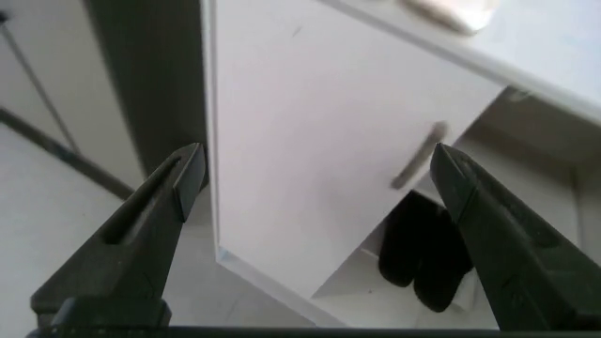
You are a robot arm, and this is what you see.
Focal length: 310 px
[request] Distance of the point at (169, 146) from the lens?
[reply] 776 mm
